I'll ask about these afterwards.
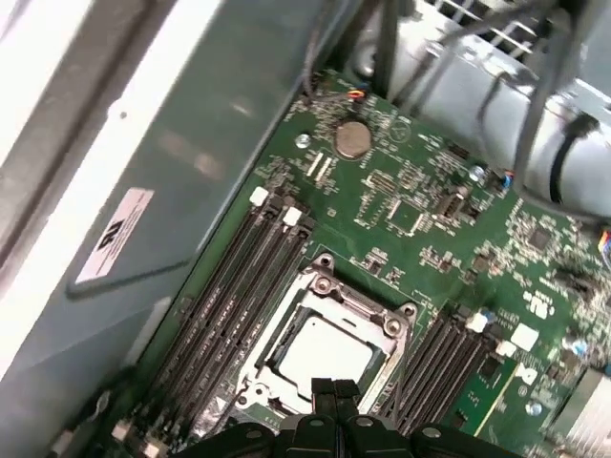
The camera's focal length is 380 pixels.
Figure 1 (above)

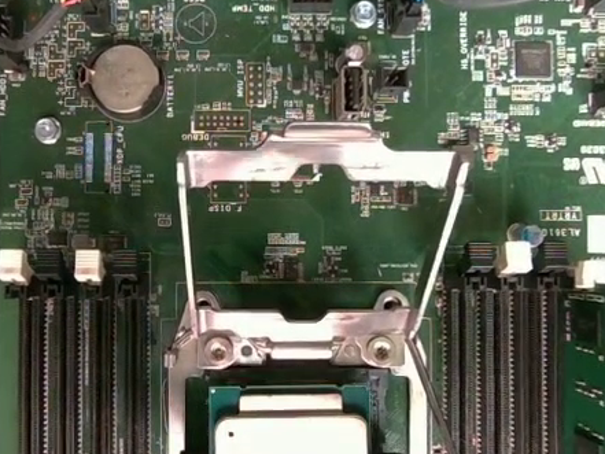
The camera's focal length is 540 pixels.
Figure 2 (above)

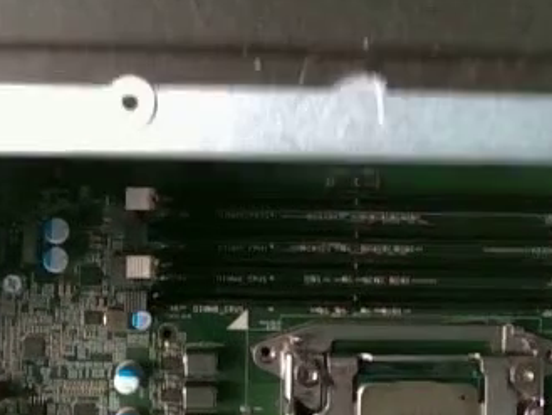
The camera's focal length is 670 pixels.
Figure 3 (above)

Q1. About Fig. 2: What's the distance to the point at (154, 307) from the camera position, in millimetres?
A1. 156 mm.

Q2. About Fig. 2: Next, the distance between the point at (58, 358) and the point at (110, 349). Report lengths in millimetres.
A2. 15 mm.

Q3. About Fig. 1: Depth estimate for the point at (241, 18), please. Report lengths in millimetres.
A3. 107 mm.

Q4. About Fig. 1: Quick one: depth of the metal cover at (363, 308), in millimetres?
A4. 211 mm.

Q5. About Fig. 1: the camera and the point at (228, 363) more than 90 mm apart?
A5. Yes.

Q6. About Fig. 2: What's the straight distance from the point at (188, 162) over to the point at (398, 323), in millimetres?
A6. 79 mm.

